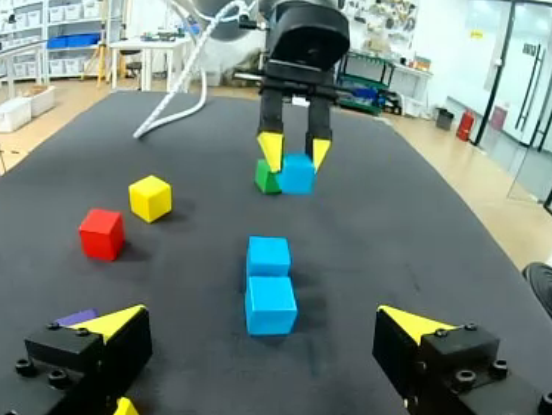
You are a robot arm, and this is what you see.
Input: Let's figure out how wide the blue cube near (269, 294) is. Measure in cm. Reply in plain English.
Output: It measures about 3.2 centimetres.
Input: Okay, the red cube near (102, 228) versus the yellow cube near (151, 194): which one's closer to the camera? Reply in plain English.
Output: The red cube, by the look of it.
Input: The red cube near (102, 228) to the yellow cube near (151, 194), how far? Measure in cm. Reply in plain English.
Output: Close to 6.3 centimetres.
